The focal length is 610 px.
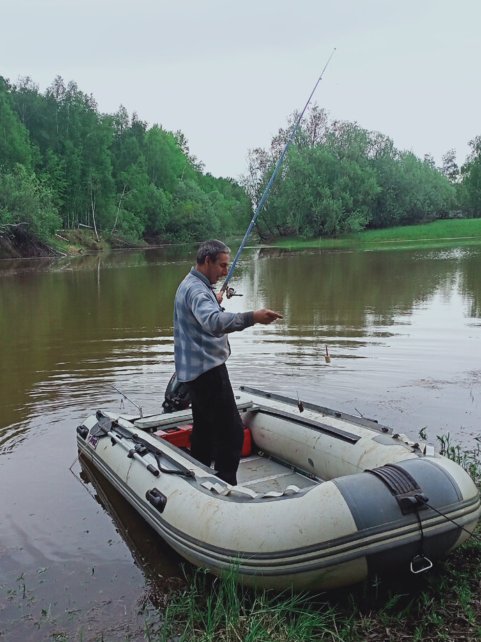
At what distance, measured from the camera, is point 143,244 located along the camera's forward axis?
5226 centimetres

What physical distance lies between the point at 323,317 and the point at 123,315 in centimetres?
455

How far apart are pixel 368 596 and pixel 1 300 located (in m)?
15.9

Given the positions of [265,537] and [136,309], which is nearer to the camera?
[265,537]

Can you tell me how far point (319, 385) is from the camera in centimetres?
786

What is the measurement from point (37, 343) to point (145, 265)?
752 inches

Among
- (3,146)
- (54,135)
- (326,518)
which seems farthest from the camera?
(54,135)

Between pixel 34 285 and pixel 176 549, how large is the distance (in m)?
18.5

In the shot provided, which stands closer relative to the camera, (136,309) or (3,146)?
(136,309)

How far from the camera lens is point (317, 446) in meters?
4.57

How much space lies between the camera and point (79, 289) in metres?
19.2

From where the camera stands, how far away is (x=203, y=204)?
58570 mm

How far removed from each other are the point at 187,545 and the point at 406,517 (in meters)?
1.26

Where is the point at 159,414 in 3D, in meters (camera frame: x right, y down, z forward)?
(-0.74, 0.86, 5.55)

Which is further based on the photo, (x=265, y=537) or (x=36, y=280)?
(x=36, y=280)

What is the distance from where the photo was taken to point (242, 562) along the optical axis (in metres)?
3.17

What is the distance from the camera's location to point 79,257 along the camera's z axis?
3808 cm

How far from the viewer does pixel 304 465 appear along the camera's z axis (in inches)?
186

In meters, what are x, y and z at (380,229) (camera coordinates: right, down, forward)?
(11.09, -7.20, 49.50)

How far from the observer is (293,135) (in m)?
5.96

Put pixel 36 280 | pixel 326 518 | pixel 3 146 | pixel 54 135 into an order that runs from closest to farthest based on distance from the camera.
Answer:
1. pixel 326 518
2. pixel 36 280
3. pixel 3 146
4. pixel 54 135

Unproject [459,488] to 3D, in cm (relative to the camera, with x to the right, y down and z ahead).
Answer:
(120, 92, 336)

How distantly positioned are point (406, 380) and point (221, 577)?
5234mm
